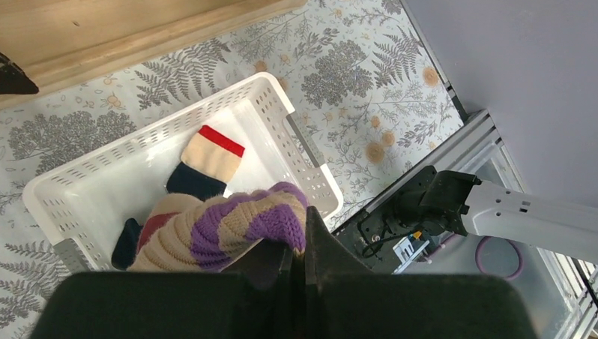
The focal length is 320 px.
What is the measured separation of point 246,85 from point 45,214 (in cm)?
25.5

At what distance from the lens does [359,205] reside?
54.3cm

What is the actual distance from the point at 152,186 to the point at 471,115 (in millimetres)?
653

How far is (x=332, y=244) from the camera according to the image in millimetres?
95

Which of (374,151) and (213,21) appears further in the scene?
(374,151)

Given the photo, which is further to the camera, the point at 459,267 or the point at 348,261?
the point at 459,267

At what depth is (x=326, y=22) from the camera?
559 millimetres

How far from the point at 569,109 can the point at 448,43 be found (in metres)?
0.26

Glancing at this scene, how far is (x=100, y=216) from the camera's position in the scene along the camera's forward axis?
1.301 feet

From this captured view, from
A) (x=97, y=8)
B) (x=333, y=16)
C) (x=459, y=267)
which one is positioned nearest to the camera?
(x=97, y=8)

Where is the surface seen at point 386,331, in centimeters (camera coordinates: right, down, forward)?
(0.8, 1.5, 3.0)

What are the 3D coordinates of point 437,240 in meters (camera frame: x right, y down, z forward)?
(0.259, 0.133, 0.596)

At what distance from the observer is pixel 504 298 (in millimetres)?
32

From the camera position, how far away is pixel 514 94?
628mm

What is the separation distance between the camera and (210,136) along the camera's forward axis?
441 millimetres

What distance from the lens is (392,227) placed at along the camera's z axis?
0.54 metres

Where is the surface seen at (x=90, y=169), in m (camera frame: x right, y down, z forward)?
(-0.236, 0.000, 0.367)

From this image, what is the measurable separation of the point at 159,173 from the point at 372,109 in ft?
1.21

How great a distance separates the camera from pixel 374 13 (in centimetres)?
60.2

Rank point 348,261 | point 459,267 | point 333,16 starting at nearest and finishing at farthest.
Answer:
point 348,261
point 333,16
point 459,267

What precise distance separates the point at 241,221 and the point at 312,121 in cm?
43.3

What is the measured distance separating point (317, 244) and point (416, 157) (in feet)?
1.82

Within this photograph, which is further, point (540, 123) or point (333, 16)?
point (540, 123)
